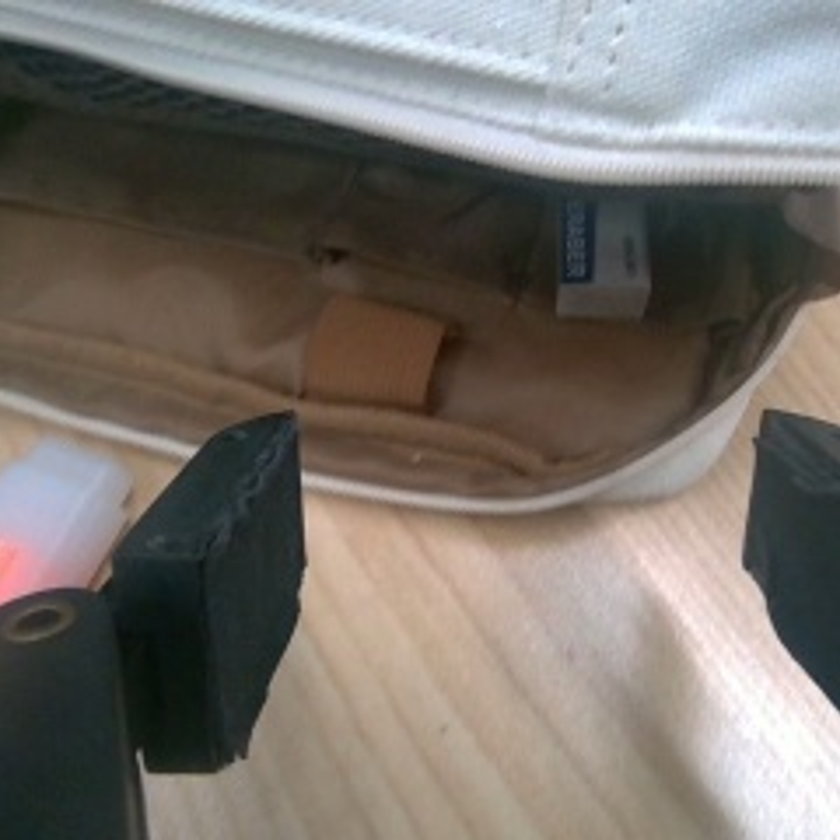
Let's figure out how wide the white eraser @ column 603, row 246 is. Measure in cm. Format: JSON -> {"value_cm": 1.7}
